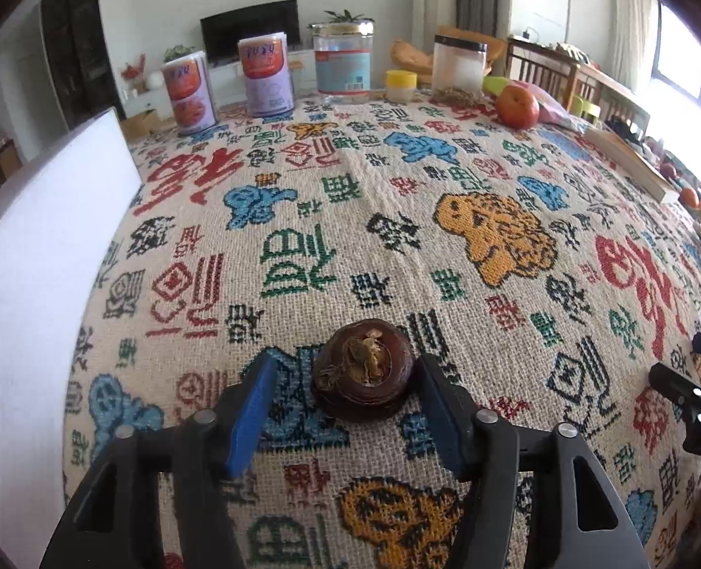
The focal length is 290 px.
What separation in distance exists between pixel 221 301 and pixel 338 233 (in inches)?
3.23

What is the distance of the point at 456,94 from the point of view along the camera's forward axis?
353mm

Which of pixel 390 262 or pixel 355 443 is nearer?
pixel 355 443

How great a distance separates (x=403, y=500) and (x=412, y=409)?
1.57 inches

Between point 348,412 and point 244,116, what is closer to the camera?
point 348,412

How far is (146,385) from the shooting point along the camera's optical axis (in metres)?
0.116

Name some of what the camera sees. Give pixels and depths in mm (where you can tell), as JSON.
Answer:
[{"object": "yellow-lidded pot", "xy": [401, 85], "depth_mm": 344}, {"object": "white board", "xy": [33, 280]}, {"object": "patterned tablecloth", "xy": [394, 200], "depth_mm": 200}, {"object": "dark brown round fruit", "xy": [364, 381], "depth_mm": 100}]

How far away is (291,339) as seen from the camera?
0.443 ft

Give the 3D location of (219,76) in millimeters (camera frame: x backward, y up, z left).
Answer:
(-1846, 1817, 1125)

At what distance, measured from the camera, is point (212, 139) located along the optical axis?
302mm

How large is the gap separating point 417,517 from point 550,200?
0.864 feet

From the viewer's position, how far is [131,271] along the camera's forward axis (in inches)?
6.51

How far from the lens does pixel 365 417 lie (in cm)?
9.9

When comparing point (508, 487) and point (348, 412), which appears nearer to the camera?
point (508, 487)

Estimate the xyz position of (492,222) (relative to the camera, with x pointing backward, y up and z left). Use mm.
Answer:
(-187, 45, -102)

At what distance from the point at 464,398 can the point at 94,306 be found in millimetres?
229

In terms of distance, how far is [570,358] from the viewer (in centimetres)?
12.1

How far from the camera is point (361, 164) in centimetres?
23.2
